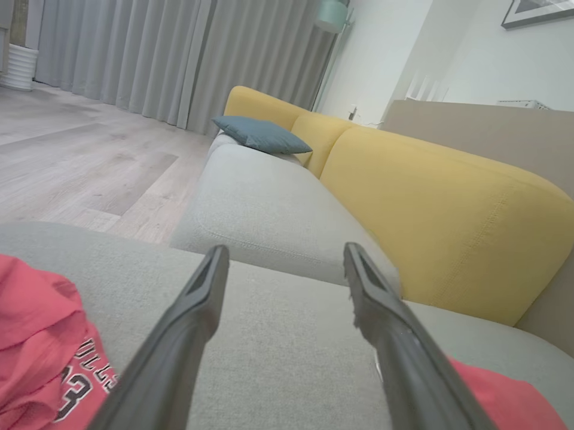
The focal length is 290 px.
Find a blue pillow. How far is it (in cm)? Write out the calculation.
Location: (256, 133)
Edges: (213, 119), (310, 151)
Apparent span = √((310 − 213)² + (151 − 119)²) = 102 px
True span ≈ 63.3 cm
Depth = focal length × true span / apparent span = 290 × 63.3 / 102 = 180.0 cm
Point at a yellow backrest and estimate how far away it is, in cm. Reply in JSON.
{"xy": [471, 223], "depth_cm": 65.6}
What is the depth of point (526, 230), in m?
0.631
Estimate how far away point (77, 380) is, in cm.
19.0
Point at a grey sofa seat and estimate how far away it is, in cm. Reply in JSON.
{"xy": [263, 209], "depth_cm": 73.4}
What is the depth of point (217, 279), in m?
0.090
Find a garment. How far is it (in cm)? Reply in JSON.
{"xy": [9, 357], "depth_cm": 18.9}
